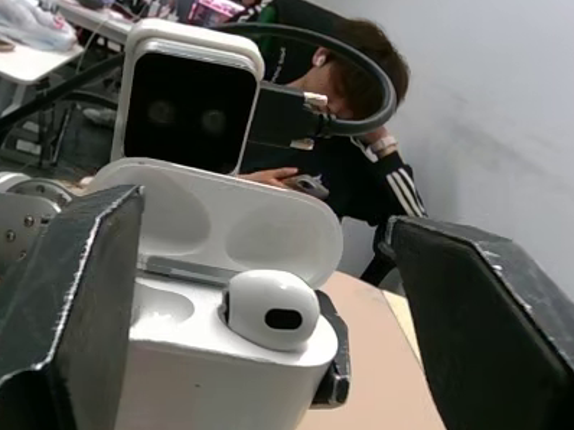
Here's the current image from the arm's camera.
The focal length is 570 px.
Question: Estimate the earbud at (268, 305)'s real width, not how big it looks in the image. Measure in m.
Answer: 0.021m

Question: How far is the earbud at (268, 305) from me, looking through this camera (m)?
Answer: 0.125m

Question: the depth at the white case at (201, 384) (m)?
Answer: 0.122m

